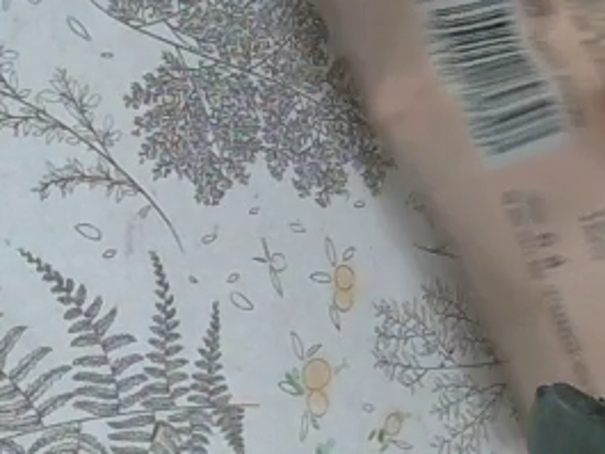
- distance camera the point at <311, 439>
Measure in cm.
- ~33.3cm
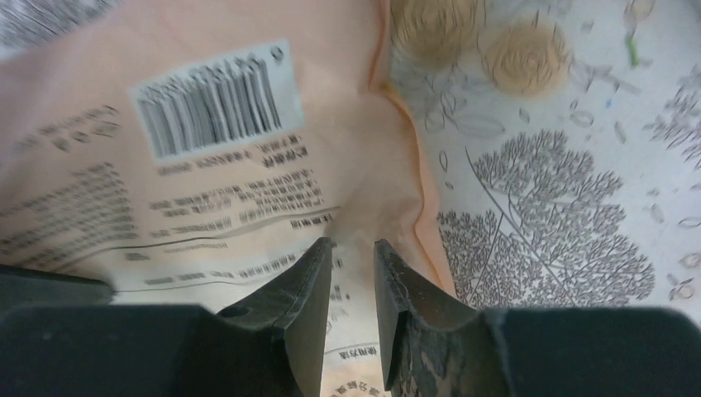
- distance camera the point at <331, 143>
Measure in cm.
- ~14.9cm
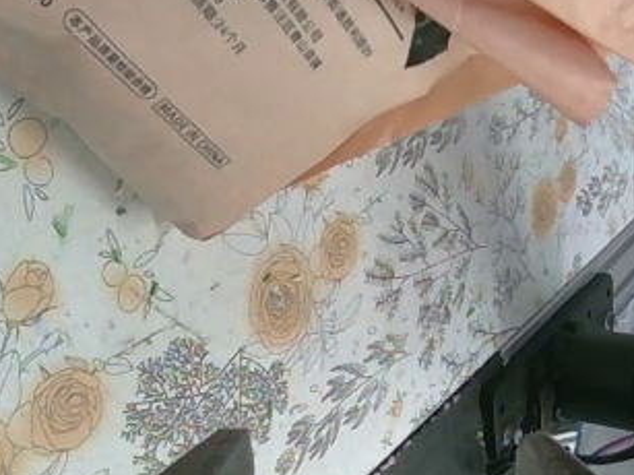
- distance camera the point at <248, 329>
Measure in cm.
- ~34.4cm
